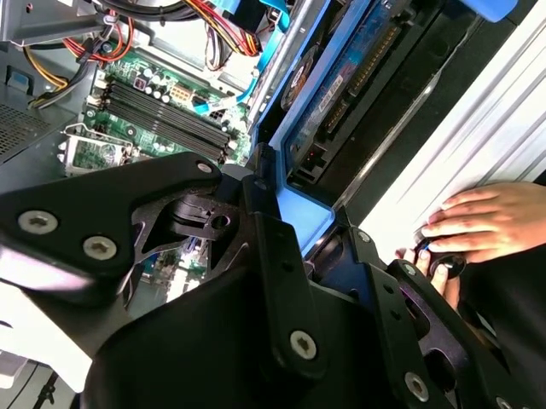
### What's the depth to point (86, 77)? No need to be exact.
about 34 centimetres

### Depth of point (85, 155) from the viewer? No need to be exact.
about 39 centimetres

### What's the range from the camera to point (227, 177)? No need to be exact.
about 12 centimetres

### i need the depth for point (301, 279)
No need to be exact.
about 8 centimetres

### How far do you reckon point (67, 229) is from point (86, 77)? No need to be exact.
about 34 centimetres

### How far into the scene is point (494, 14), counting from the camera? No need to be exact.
about 10 centimetres

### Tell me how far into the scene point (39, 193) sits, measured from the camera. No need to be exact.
about 7 centimetres

